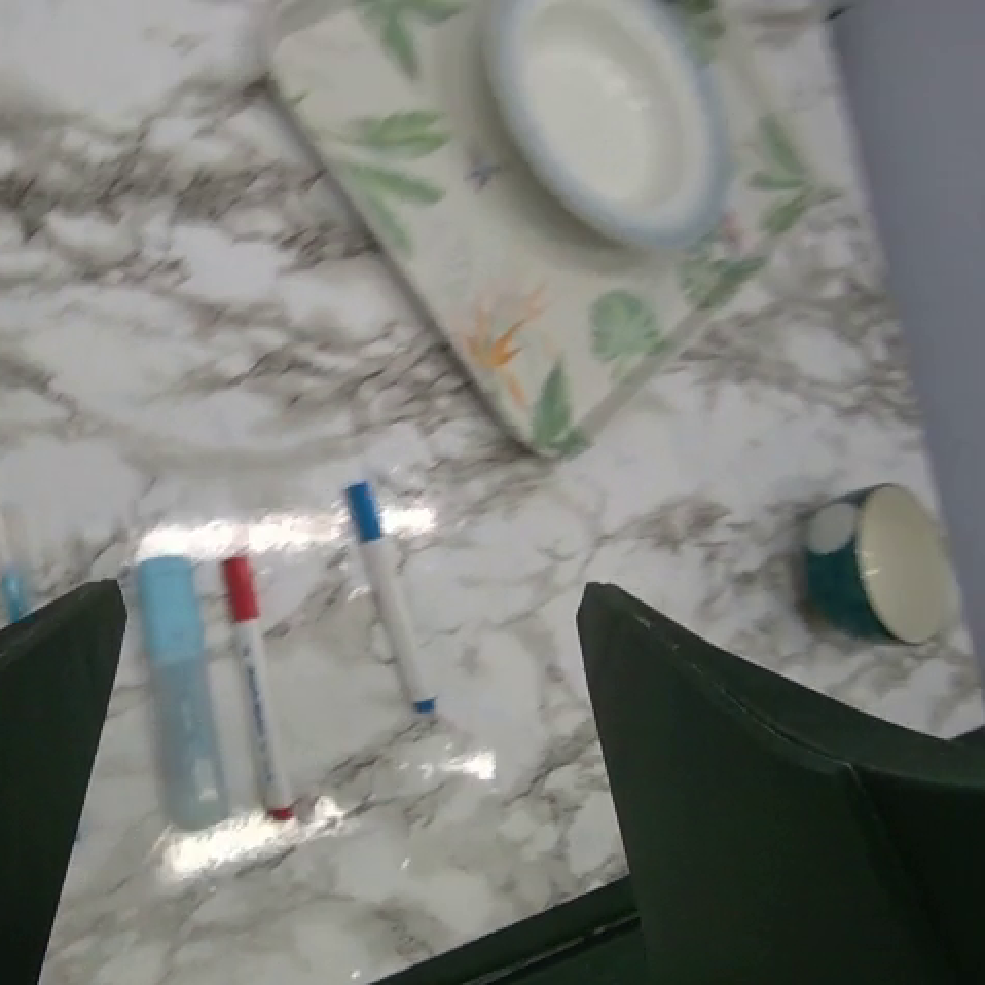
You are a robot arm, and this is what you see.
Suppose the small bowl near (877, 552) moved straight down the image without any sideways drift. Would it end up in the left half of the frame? no
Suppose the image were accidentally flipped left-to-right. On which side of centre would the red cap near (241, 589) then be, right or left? right
